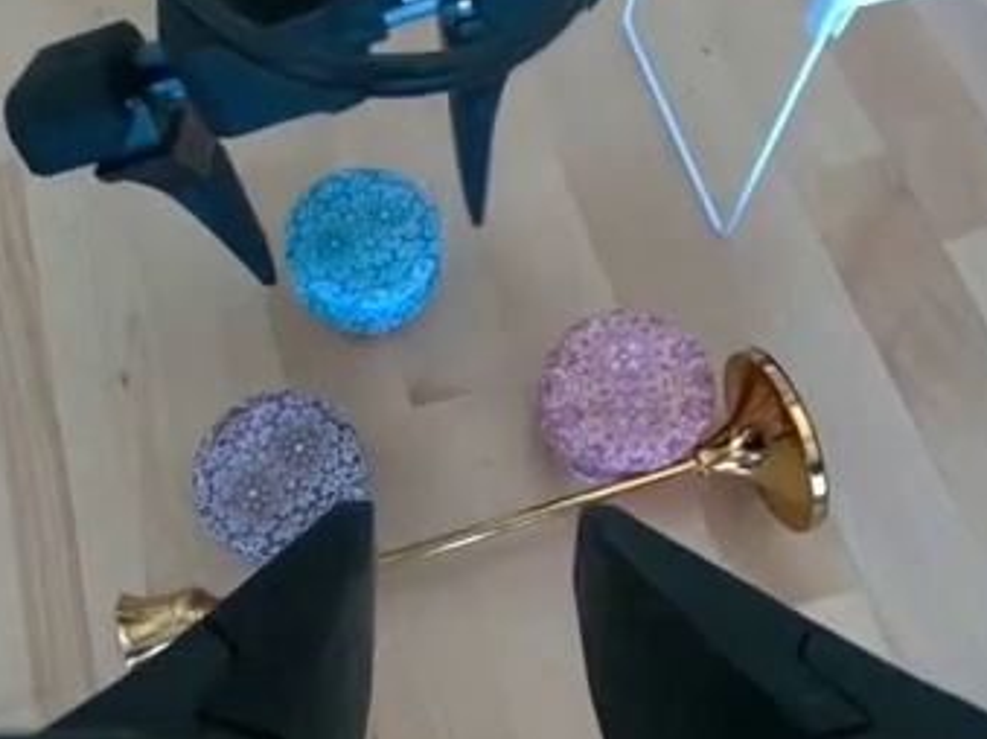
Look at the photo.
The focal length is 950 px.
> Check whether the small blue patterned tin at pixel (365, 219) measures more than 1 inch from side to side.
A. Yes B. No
A
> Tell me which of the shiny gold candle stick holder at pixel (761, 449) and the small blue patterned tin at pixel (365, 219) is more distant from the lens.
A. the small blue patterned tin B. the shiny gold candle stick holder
A
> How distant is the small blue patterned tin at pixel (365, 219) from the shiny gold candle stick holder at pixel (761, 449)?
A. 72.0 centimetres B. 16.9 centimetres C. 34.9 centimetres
B
